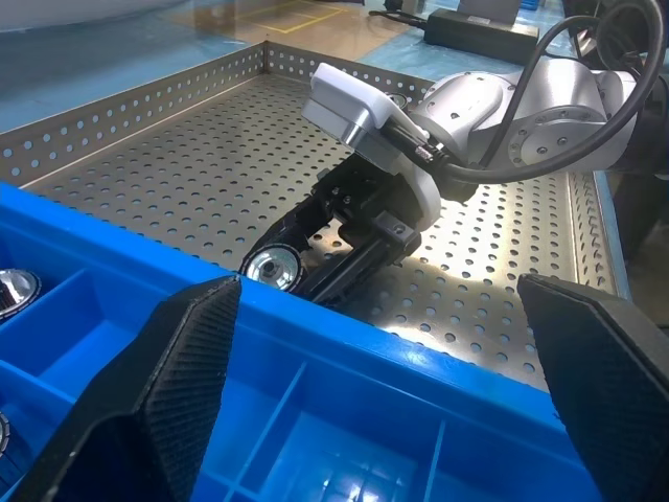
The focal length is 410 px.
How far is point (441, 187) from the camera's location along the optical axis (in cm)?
23.7

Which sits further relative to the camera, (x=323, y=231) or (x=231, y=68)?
(x=231, y=68)

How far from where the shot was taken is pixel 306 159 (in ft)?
1.261

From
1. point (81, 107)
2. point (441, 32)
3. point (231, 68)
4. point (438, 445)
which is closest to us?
point (438, 445)

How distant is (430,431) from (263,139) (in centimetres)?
32.8

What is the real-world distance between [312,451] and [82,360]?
0.117 m

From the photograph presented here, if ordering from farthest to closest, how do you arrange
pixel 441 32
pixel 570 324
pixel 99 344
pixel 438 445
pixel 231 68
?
pixel 441 32
pixel 231 68
pixel 99 344
pixel 438 445
pixel 570 324

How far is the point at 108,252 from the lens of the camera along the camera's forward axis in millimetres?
185

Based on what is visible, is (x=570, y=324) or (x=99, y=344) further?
(x=99, y=344)

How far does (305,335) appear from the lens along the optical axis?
0.529 ft

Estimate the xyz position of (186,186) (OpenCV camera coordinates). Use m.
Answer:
(-0.117, -0.056, 0.329)

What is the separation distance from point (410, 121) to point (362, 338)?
0.103 m

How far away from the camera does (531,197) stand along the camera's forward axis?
14.75 inches

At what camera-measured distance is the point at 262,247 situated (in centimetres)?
24.4

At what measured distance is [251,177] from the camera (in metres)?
0.350

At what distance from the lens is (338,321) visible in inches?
6.40

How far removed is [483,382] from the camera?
0.145 meters

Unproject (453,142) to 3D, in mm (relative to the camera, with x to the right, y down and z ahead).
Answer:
(73, -68, 244)

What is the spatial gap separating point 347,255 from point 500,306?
4.12 inches

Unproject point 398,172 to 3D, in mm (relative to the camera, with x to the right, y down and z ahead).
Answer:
(36, -45, 217)

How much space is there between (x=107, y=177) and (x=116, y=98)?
8.6cm

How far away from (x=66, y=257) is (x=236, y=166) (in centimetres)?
18.8
